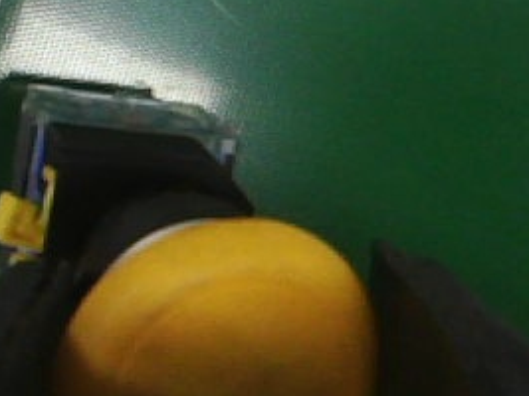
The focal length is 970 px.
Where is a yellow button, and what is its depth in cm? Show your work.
Position in the image: (212, 373)
Endpoints: (56, 378), (373, 378)
Size in the image = 373 - 56 = 317 px
Actual size ≈ 3.8 cm
Depth = focal length * actual size / size in the image = 970 * 3.8 / 317 = 11.6 cm
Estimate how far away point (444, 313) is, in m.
0.104
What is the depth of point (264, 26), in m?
0.202
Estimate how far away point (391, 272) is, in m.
0.118
